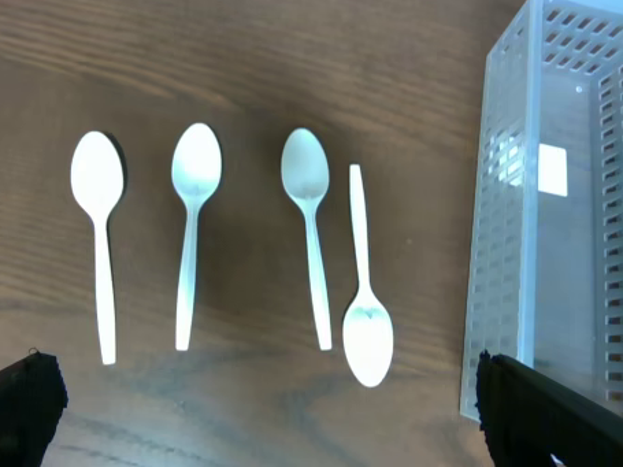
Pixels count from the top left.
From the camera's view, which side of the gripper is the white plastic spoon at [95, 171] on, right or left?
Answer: left
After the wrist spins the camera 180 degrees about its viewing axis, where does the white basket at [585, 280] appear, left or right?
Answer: left
